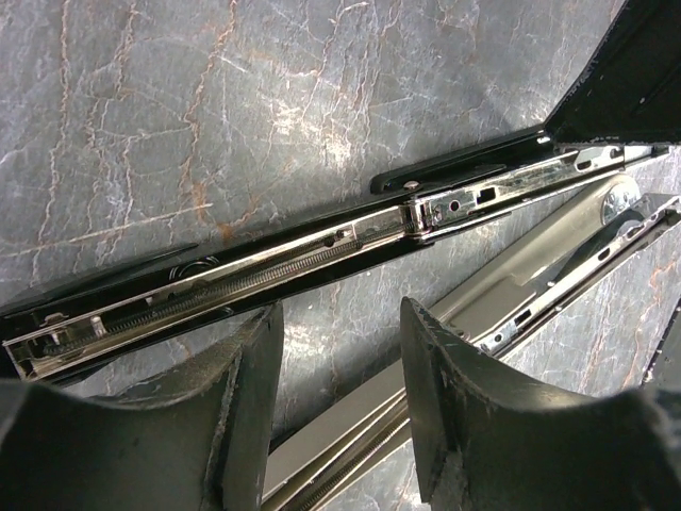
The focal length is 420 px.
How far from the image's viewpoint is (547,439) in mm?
48

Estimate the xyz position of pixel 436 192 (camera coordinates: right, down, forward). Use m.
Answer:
(0.034, -0.024, 0.158)

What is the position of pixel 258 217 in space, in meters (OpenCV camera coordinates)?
(-0.034, -0.015, 0.158)

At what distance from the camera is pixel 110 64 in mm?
130

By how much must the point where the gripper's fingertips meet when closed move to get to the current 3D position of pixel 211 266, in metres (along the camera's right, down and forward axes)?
(-0.042, -0.016, -0.013)

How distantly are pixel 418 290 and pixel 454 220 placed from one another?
44 mm

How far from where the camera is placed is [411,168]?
0.18 meters

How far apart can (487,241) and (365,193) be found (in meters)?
0.07

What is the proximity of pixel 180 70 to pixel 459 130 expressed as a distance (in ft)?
0.38

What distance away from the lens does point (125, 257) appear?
14.2 centimetres

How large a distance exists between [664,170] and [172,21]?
27.8 centimetres

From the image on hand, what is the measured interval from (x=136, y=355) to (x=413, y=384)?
99 mm

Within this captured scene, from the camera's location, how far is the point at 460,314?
0.631 ft

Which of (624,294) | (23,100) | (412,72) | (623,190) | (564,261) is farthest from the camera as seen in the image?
(624,294)

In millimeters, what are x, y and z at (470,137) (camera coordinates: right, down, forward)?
(57, -54, 190)

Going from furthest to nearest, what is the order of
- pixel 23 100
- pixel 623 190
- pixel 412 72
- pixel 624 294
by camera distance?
pixel 624 294 > pixel 623 190 > pixel 412 72 > pixel 23 100

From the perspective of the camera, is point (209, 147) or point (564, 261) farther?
point (564, 261)

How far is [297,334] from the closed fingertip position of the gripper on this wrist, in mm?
33

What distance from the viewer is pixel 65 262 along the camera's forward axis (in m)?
0.14

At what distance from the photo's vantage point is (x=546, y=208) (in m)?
0.22

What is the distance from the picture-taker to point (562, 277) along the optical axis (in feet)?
0.63

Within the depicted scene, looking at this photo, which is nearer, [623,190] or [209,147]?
[209,147]

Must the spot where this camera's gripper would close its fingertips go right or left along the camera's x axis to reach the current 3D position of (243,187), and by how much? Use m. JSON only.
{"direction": "left", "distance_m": 0.036}

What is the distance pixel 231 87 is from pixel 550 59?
0.505 feet

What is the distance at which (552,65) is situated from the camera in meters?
0.20

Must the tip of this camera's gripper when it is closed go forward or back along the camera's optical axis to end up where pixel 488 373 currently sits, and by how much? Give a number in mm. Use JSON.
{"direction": "back", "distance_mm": 66}

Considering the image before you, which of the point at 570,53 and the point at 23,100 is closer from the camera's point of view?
the point at 23,100
